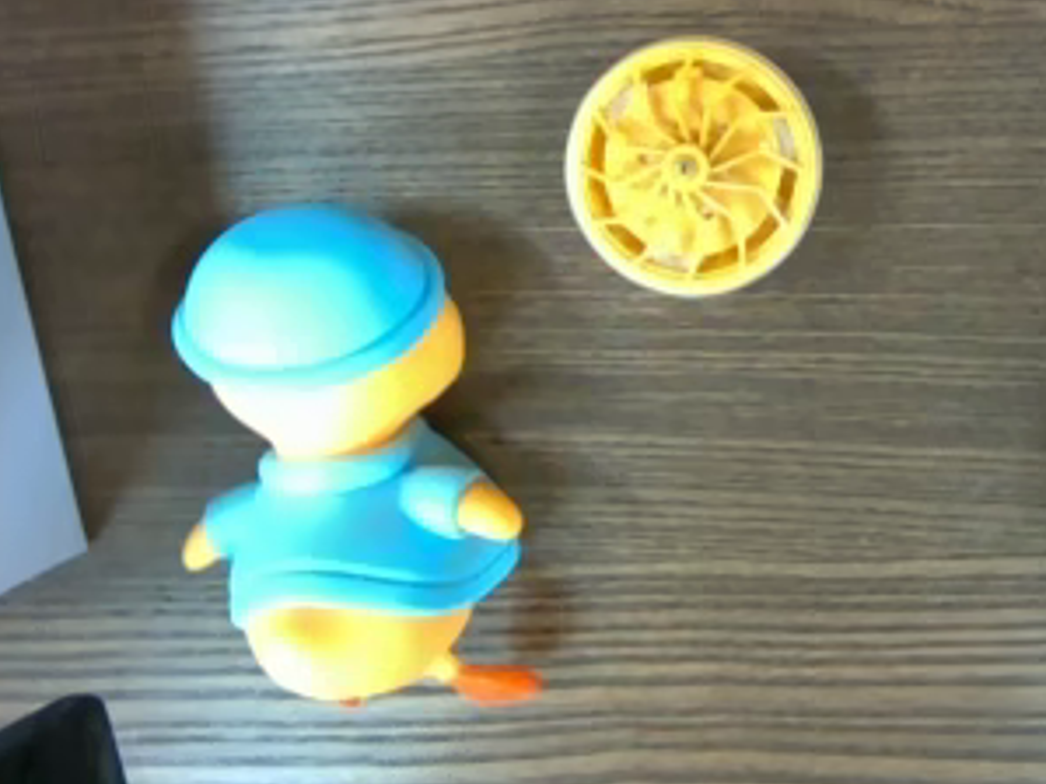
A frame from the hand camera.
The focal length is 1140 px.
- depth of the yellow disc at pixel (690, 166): 22.8 cm
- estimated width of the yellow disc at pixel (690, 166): 5.0 cm
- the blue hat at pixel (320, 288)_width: 4.9 cm
